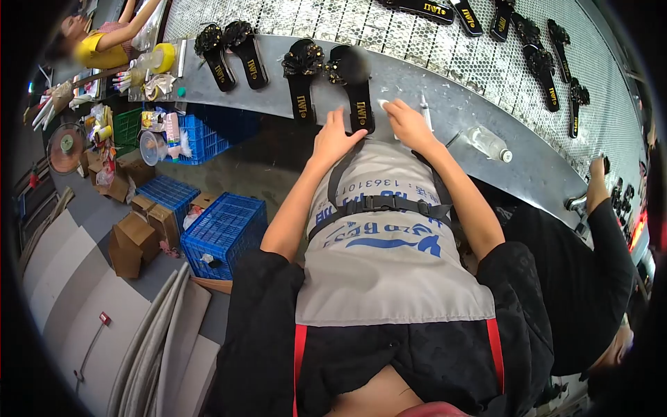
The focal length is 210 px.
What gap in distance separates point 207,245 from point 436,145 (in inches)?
53.80

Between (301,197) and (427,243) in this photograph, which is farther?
(301,197)

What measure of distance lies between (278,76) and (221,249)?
1.094m

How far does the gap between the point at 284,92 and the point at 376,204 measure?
1.399ft

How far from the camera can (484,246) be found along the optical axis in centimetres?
33.0

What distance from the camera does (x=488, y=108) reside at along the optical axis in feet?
1.518

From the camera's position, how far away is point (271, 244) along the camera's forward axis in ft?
1.243

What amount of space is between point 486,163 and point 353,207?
49.7cm

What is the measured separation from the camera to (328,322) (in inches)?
6.64

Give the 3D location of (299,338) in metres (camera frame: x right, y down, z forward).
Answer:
(-0.034, 0.125, 0.161)

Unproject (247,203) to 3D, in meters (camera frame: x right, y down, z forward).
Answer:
(-0.747, 0.032, 1.667)

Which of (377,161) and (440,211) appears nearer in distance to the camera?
(440,211)

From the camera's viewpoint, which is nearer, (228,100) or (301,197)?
(301,197)

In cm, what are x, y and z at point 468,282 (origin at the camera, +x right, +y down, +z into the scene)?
(14.1, 9.0, 18.4)

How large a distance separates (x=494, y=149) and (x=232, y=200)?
71.34 inches

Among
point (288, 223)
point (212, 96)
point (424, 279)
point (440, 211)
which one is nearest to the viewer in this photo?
point (424, 279)

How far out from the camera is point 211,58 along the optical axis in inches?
18.30

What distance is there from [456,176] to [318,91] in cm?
41.7

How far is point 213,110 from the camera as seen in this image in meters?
1.721

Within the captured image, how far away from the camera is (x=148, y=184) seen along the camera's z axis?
158.3cm

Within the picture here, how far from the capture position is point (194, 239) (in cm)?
117.0

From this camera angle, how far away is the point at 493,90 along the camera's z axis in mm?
455

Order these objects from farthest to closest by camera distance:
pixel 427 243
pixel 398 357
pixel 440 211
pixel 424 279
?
1. pixel 440 211
2. pixel 427 243
3. pixel 424 279
4. pixel 398 357
